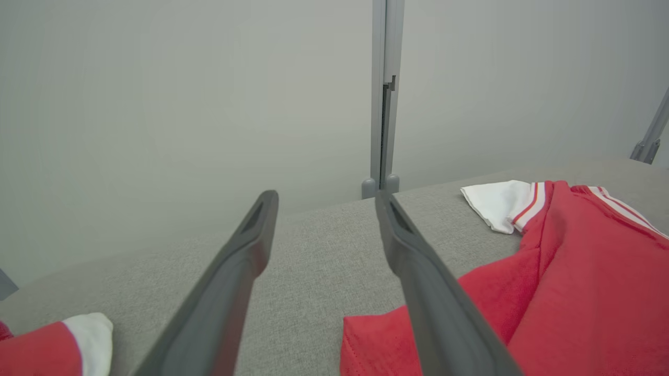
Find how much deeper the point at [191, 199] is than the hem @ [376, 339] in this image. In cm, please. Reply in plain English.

Subtracting the depth of the hem @ [376, 339] from that of the point at [191, 199] gives 41.3cm.

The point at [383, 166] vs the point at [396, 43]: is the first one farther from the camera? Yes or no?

Yes

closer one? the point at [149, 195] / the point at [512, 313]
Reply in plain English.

Of the point at [149, 195] and the point at [512, 313], nearest the camera position is the point at [512, 313].

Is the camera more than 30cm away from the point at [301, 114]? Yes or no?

Yes

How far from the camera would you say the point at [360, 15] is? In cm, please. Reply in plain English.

The scene depth at the point at [360, 15] is 51.3cm.

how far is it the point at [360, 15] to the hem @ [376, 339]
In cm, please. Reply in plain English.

The point at [360, 15] and the hem @ [376, 339] sit about 55.6cm from each other.

